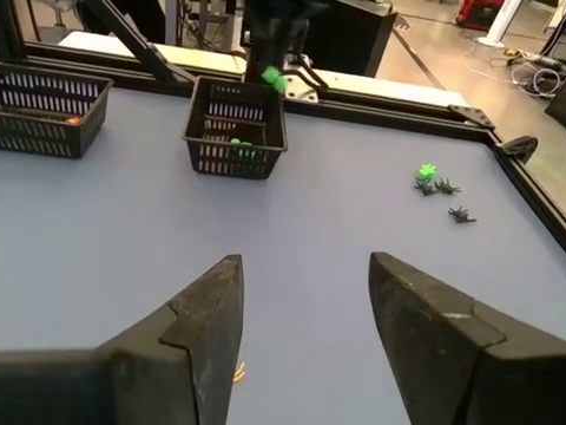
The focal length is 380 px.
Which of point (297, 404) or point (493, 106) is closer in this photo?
point (297, 404)

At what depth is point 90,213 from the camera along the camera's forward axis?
36.0 centimetres

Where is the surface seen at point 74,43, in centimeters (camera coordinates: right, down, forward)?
(-34.5, -28.0, 61.6)

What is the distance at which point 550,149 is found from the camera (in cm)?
264.4

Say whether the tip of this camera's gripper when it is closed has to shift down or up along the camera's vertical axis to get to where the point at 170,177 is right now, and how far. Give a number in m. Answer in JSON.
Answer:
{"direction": "up", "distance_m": 0.057}

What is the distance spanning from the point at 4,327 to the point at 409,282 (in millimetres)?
296

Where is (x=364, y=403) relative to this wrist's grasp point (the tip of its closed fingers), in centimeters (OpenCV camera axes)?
(5.2, 11.8, 16.8)

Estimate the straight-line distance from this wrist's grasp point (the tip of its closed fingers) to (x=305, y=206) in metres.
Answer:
0.321

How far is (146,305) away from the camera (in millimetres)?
300

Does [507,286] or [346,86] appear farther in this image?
[346,86]

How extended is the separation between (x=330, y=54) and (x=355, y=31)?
7.85 inches

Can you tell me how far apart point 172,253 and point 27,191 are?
0.533 feet

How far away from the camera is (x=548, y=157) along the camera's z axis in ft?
8.368

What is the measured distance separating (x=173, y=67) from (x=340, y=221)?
1.107 ft

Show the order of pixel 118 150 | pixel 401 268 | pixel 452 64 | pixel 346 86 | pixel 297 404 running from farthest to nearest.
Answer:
pixel 452 64 → pixel 346 86 → pixel 118 150 → pixel 297 404 → pixel 401 268

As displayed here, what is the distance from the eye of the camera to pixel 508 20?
3.966 meters

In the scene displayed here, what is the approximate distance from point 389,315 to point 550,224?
497 millimetres

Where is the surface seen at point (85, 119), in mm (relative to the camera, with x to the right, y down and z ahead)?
(-203, -95, 384)

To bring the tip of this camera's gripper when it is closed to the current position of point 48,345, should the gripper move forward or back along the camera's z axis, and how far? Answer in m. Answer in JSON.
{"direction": "forward", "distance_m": 0.152}

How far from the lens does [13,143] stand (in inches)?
15.29

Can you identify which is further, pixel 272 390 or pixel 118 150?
pixel 118 150

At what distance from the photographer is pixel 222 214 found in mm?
393

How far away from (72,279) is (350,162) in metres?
0.355

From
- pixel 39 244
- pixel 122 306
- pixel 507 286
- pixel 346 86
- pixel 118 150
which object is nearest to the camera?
pixel 122 306

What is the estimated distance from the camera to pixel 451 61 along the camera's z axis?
3.660 m

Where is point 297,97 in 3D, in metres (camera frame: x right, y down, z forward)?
(0.022, -0.175, 0.584)

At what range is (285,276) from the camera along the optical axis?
349 millimetres
